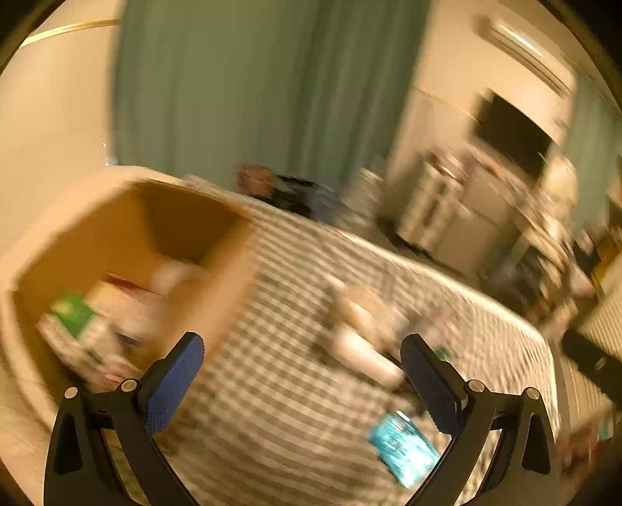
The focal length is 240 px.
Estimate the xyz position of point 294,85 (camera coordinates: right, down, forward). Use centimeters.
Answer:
(-6.8, -150.5, 157.8)

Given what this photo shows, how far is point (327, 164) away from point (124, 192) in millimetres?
1981

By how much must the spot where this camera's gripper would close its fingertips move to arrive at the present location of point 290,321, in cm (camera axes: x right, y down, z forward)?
(-1.6, 4.4, 21.2)

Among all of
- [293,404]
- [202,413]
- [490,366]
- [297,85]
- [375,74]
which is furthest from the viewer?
[297,85]

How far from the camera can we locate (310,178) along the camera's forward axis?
2.141 meters

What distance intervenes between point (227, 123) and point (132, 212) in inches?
43.67

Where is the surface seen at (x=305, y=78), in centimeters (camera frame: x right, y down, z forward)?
(2.6, -158.3, 156.8)

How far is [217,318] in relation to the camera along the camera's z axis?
23.8 centimetres

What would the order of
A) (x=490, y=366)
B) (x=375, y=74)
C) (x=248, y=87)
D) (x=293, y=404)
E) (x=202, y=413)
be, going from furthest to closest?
(x=375, y=74), (x=248, y=87), (x=490, y=366), (x=293, y=404), (x=202, y=413)

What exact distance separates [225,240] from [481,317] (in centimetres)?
49.6

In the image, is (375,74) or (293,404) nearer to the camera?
(293,404)

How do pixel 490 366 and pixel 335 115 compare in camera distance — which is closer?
pixel 490 366

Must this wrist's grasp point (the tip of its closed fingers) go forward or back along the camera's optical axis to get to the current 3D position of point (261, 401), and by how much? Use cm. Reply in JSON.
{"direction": "forward", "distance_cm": 12.3}

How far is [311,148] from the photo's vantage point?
6.434 ft

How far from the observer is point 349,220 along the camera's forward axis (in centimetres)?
158.8

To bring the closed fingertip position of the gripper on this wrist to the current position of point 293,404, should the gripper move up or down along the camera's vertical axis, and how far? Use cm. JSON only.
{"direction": "down", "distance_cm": 13.2}

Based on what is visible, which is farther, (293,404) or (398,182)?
(398,182)

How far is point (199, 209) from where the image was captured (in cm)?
29.0

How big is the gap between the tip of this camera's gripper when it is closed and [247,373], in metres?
0.190

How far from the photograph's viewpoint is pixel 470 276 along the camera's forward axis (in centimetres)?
163.7

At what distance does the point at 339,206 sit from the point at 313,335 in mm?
1381

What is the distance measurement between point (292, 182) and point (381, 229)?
89.6 cm

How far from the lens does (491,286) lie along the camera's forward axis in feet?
4.866

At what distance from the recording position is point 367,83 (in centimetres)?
146.1

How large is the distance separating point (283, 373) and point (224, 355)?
8.1cm

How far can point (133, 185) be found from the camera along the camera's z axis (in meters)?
0.283

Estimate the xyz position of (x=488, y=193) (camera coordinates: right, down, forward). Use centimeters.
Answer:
(125.0, -49.3, 120.2)
